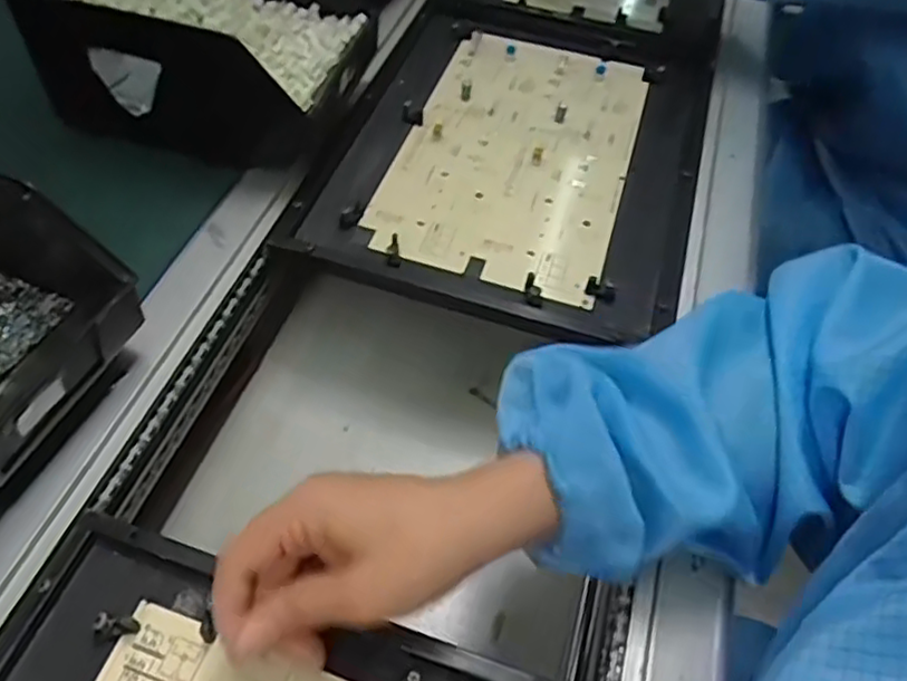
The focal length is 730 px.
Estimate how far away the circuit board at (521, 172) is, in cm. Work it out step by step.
Edges: (542, 46), (482, 281)
True size ≈ 19.7 cm
Apparent size = sqrt((542 - 482)^2 + (281 - 46)^2) = 243 px
Depth = focal length * true size / apparent size = 730 * 19.7 / 243 = 59.2 cm
